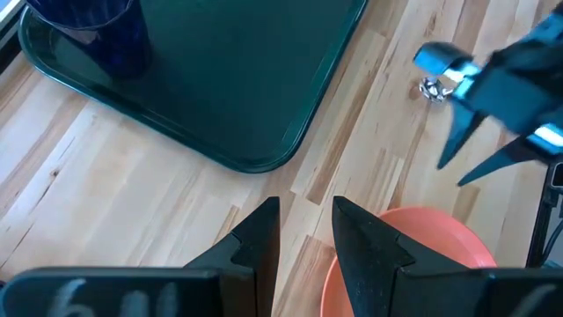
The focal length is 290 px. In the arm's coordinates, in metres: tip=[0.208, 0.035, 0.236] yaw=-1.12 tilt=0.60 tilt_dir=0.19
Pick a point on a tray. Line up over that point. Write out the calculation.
Tray: at (227, 92)
Where the gripper would land: (257, 222)
Error right in the image ≈ -0.044 m
Error up in the image ≈ 0.167 m
Image right, in the arm's axes = (cos(yaw), sin(yaw)) = (cos(-1.12), sin(-1.12)) = (0.436, -0.900)
Image up, in the arm's axes = (-sin(yaw), cos(yaw)) = (0.900, 0.436)
Move = error right · image right + error up · image up = -0.044 · (0.436, -0.900) + 0.167 · (0.900, 0.436) = (0.131, 0.112) m
Goal = tip + move = (0.208, 0.035) + (0.131, 0.112) = (0.339, 0.147) m
Length of the move = √(0.131² + 0.112²) = 0.172 m
Lined up to begin with (within 0.02 m)? 0.172 ≥ 0.02, so no
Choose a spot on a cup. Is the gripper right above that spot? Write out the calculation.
Cup: at (91, 27)
Where the gripper would land: (257, 222)
Error right in the image ≈ -0.156 m
Error up in the image ≈ 0.159 m
Image right, in the arm's axes = (cos(yaw), sin(yaw)) = (cos(-1.12), sin(-1.12)) = (0.436, -0.900)
Image up, in the arm's axes = (-sin(yaw), cos(yaw)) = (0.900, 0.436)
Move = error right · image right + error up · image up = -0.156 · (0.436, -0.900) + 0.159 · (0.900, 0.436) = (0.075, 0.210) m
Goal = tip + move = (0.208, 0.035) + (0.075, 0.210) = (0.283, 0.245) m
Length of the move = √(0.075² + 0.210²) = 0.223 m
Lined up (within 0.02 m)? 0.223 ≥ 0.02, so no
